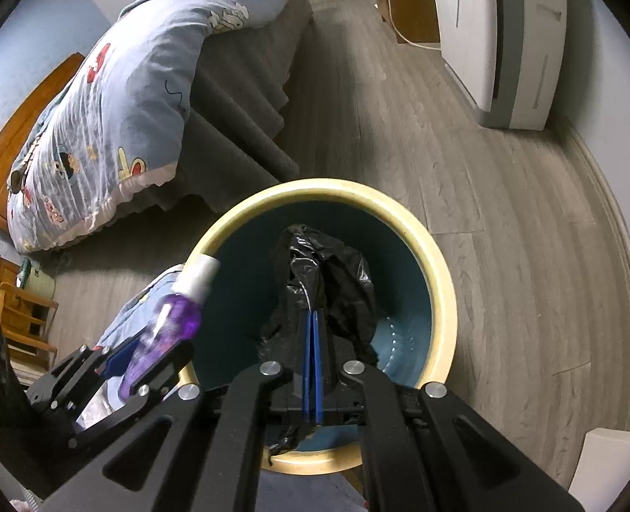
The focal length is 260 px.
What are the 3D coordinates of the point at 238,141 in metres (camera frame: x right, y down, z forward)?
(-0.122, -0.184, 0.372)

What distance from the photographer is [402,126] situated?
23.09 inches

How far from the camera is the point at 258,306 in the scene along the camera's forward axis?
0.334 m

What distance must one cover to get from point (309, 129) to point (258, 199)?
1.719 ft

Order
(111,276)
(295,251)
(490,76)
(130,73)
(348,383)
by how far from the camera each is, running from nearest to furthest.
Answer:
1. (348,383)
2. (295,251)
3. (130,73)
4. (490,76)
5. (111,276)

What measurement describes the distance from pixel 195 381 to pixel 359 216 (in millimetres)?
221

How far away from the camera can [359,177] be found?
0.557m

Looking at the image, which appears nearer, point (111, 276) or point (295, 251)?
point (295, 251)

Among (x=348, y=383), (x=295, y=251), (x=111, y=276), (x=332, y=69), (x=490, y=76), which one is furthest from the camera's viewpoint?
(x=332, y=69)

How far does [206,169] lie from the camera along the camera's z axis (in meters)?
0.383

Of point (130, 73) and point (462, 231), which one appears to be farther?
point (462, 231)

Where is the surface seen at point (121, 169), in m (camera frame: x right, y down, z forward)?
(-0.226, -0.102, 0.226)

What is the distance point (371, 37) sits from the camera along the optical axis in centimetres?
89.1

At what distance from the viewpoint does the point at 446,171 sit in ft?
1.635

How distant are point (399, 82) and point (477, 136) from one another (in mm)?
342

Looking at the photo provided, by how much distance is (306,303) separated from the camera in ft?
0.412

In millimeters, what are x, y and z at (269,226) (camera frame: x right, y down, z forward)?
(-49, -32, 273)

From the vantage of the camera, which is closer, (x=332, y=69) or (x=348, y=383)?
(x=348, y=383)

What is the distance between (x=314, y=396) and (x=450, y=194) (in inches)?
20.43

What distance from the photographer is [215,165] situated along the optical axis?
0.381m

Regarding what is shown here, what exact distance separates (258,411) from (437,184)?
0.549 m

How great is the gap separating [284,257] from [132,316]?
0.278 m

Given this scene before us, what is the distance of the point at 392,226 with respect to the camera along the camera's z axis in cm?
20.7
